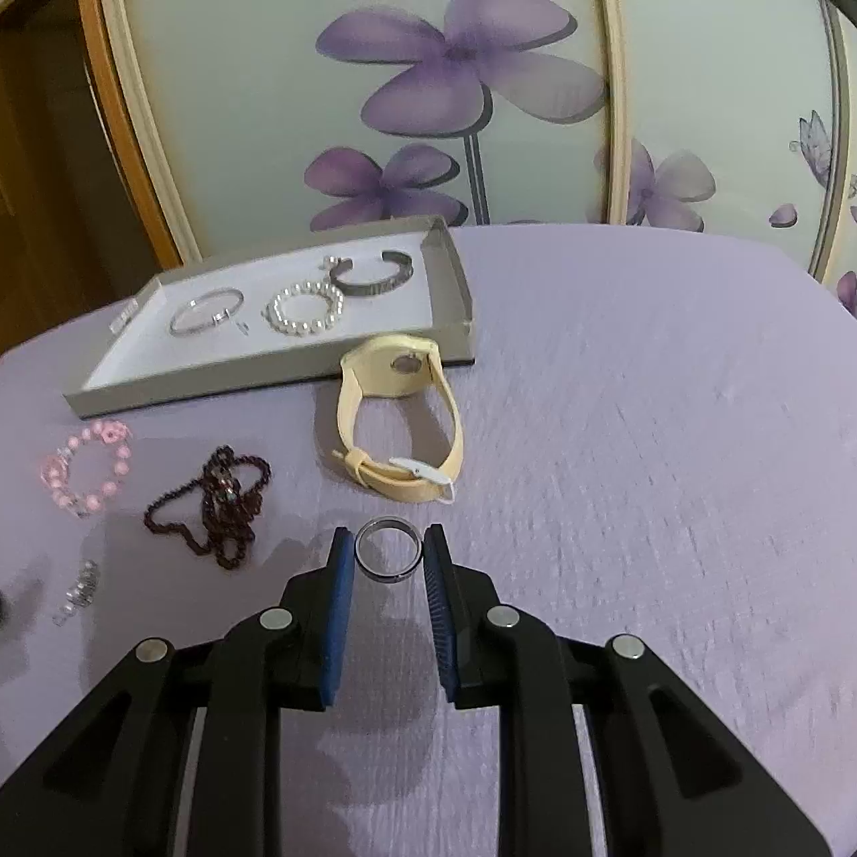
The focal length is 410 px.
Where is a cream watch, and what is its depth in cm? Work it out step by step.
Position in the image: (395, 364)
Opposite edges: (393, 499), (408, 335)
Span in the image = √((408 - 393)² + (499 - 335)²) = 165 px
True span ≈ 7.5 cm
Distance = focal length × true span / span in the image = 410 × 7.5 / 165 = 18.6 cm
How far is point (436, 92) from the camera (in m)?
0.496
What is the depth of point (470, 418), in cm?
20.1
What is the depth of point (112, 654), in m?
0.137
